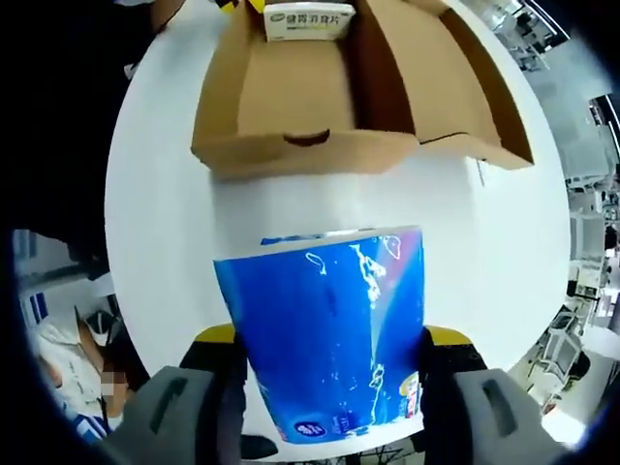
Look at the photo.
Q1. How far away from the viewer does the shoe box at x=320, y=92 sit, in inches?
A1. 8.0in.

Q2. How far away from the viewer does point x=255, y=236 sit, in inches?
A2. 7.9in.

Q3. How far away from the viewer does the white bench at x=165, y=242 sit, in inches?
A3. 7.5in.

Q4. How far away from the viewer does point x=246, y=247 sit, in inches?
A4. 7.9in.

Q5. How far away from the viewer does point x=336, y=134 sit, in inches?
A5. 4.5in.

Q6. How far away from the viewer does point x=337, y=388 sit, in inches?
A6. 2.5in.

